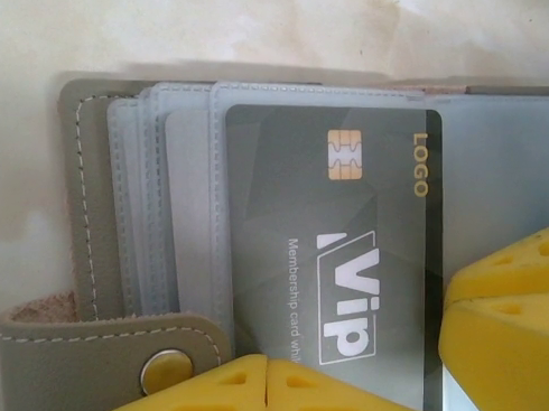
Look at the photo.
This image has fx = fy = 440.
Someone sees this photo directly on a screen. Which half, right or left, should they look at to find the part of the open grey card holder at (86,204)?
Left.
Is the claim 'the open grey card holder at (86,204) is not on the right side of the photo' correct?
Yes.
